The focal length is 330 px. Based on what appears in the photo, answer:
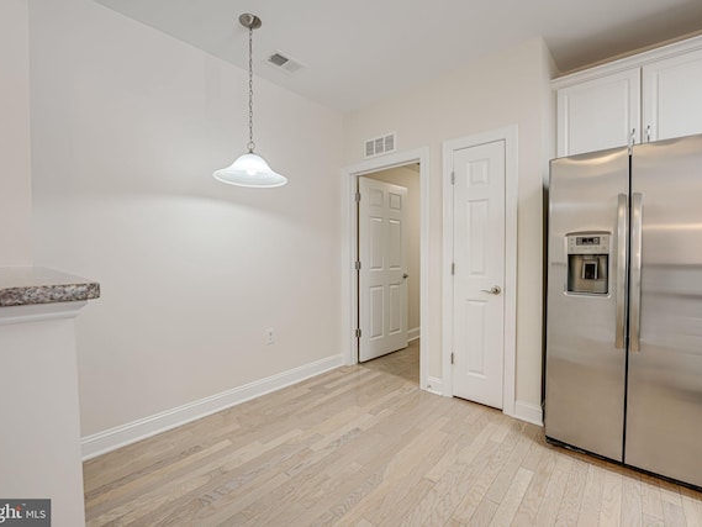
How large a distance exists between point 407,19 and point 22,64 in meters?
1.99

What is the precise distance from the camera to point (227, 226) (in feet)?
8.68

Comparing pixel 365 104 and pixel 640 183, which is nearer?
pixel 640 183

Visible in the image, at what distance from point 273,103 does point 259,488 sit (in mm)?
2861

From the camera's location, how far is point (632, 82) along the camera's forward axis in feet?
6.98

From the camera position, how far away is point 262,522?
153 cm

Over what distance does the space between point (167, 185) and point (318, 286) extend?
1615 mm

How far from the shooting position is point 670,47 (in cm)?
198

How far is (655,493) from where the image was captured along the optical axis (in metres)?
1.63

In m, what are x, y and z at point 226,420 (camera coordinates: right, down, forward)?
(-0.91, 1.15, 2.46)

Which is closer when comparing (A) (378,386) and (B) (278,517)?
(B) (278,517)

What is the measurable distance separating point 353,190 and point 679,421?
297 centimetres

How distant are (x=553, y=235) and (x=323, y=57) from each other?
2106mm

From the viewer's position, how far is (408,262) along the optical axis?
447 cm

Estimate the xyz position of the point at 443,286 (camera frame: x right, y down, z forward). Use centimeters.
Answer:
(79, 20, 279)

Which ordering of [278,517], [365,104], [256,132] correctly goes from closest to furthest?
1. [278,517]
2. [256,132]
3. [365,104]

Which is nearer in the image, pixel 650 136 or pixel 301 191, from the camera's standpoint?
pixel 650 136

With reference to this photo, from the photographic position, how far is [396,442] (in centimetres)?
214

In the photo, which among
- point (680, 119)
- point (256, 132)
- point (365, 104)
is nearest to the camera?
point (680, 119)

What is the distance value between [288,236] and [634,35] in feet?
9.86

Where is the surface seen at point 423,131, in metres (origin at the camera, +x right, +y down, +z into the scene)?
(0.64, -1.16, 2.89)

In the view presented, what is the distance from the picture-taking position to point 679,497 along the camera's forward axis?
5.24ft

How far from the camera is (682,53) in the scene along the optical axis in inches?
77.5
